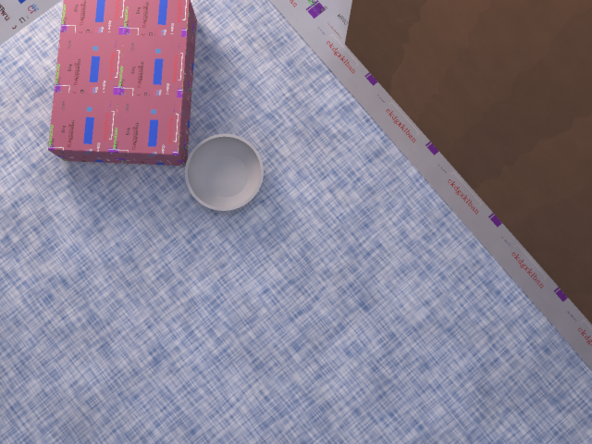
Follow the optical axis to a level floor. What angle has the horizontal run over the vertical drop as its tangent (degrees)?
Around 9 degrees
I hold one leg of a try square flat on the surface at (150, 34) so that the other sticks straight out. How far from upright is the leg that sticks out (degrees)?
Around 0 degrees
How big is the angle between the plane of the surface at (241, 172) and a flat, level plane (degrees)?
Around 1 degree
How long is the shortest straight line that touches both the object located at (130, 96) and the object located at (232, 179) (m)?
Around 0.004 m
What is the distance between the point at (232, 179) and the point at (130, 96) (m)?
Around 0.139 m
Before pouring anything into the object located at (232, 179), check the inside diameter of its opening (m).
Around 0.079 m
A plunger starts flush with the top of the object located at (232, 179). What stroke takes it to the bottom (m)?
Around 0.021 m
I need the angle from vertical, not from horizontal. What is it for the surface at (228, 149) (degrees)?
Around 53 degrees
